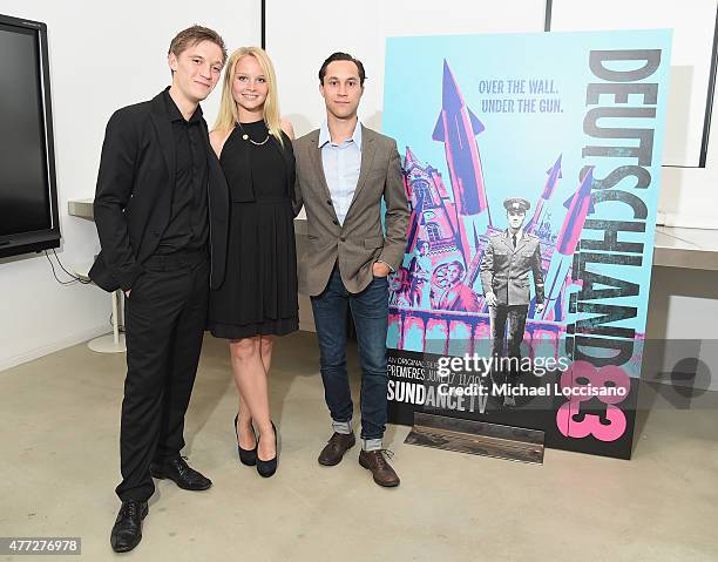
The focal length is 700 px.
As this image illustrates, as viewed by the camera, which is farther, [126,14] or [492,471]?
[126,14]

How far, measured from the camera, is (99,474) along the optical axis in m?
2.73

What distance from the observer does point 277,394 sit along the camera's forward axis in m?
3.63

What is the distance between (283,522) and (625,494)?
1.31 meters

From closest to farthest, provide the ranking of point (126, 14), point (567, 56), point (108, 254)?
point (108, 254), point (567, 56), point (126, 14)

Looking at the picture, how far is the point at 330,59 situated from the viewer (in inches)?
102

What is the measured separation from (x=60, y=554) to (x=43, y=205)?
2285 millimetres

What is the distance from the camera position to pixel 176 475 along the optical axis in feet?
8.64

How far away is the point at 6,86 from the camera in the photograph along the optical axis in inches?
142

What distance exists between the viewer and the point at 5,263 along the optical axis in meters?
3.88

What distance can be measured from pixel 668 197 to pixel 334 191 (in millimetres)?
2030

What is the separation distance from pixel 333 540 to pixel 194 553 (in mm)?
451

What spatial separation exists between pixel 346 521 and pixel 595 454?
3.97 feet

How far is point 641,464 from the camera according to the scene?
2.95m

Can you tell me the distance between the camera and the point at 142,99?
4.69m

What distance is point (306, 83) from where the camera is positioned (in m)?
4.53

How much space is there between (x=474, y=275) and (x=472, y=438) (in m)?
0.72

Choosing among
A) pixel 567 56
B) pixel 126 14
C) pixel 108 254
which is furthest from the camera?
pixel 126 14

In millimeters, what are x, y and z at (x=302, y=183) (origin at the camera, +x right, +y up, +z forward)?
(-219, 374, 2693)

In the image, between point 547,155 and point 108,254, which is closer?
point 108,254

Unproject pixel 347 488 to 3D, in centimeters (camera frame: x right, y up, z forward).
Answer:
(-4, -79, 266)

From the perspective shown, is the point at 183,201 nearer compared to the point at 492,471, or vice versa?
the point at 183,201

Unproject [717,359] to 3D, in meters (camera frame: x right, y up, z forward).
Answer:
(1.95, -0.43, 3.82)
